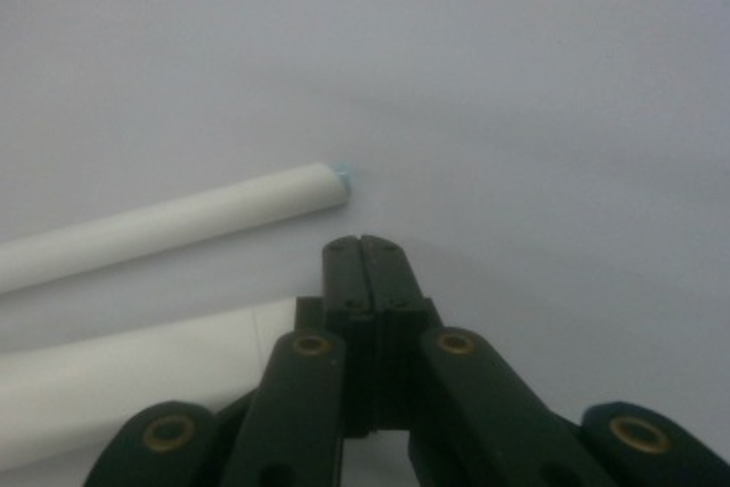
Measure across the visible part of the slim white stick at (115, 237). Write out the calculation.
Actual size: about 1.2 cm
Endpoints: (110, 218), (121, 261)
Size in pixels = sqrt((121 - 110)^2 + (261 - 218)^2) = 44 px
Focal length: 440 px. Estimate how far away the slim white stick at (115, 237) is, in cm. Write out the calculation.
Depth = focal length * actual size / size in pixels = 440 * 1.2 / 44 = 12.0 cm
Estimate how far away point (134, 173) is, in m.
0.135
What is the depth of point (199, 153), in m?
0.137
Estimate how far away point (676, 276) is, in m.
0.115
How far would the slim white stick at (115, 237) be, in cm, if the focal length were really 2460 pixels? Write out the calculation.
Depth = focal length * actual size / size in pixels = 2460 * 1.2 / 44 = 67.1 cm
